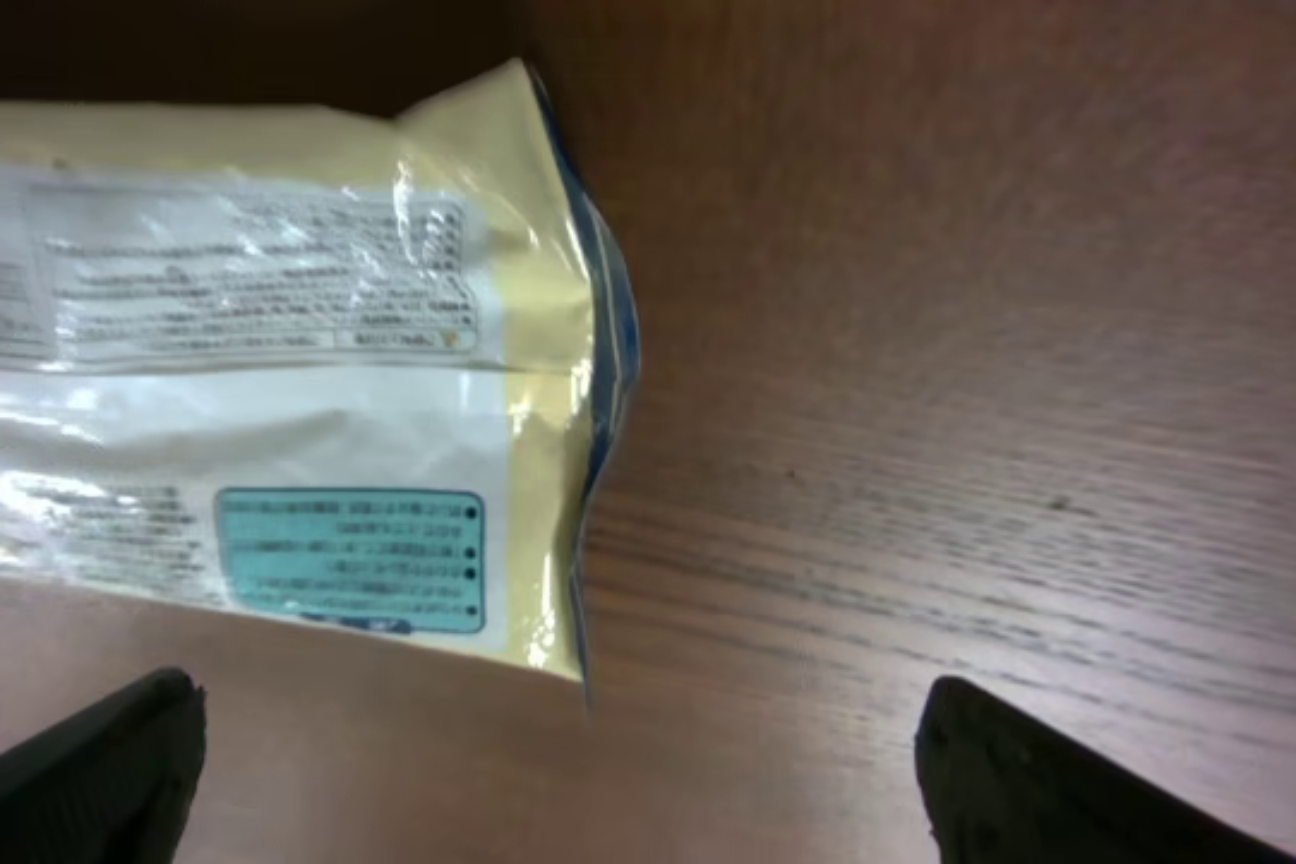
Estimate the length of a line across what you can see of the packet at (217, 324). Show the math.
Actual size ≈ 11.1 cm
Edges: (217, 109), (217, 608)
Size in the image = 608 - 109 = 499 px
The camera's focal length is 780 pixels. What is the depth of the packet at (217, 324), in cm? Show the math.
Depth = focal length * actual size / size in the image = 780 * 11.1 / 499 = 17.4 cm
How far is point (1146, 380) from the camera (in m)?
0.158
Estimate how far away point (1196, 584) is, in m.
0.173
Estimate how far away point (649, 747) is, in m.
0.222
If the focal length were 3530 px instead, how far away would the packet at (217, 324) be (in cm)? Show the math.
Depth = focal length * actual size / size in the image = 3530 * 11.1 / 499 = 78.5 cm
